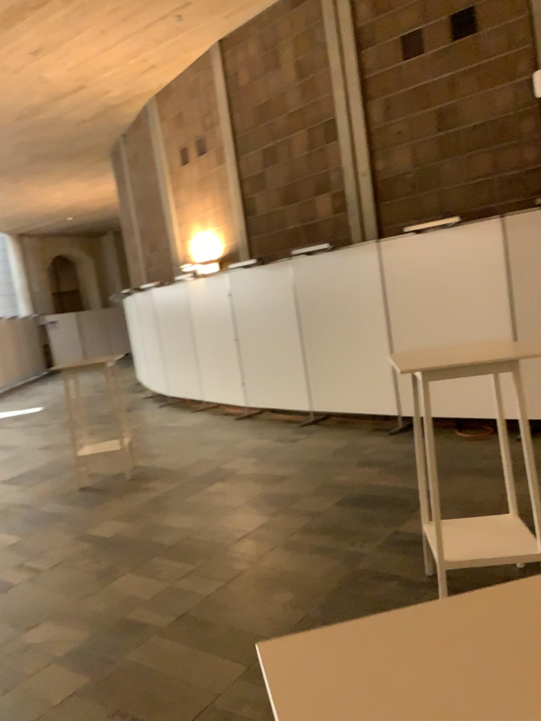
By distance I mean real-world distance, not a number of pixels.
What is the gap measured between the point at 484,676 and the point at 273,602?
2.69 meters

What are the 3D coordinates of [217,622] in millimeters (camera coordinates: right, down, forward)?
(-256, 1320, 2963)

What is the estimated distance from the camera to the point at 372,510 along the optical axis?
4094 millimetres

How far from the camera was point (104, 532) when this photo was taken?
4.37 metres

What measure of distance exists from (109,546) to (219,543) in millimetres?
795

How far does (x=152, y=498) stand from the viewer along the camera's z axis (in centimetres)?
494

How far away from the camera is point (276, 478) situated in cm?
498

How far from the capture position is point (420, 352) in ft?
9.39

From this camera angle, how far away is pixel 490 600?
28.4 inches

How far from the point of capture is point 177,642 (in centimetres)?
283

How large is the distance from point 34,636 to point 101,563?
0.80 metres

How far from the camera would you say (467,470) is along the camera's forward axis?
4520 mm

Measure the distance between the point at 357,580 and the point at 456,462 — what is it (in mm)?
1914

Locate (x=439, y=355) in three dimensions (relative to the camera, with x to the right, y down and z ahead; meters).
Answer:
(0.79, 0.01, 2.82)

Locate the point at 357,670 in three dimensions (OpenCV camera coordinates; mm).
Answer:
(92, 328, 626)

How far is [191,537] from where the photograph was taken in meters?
4.04
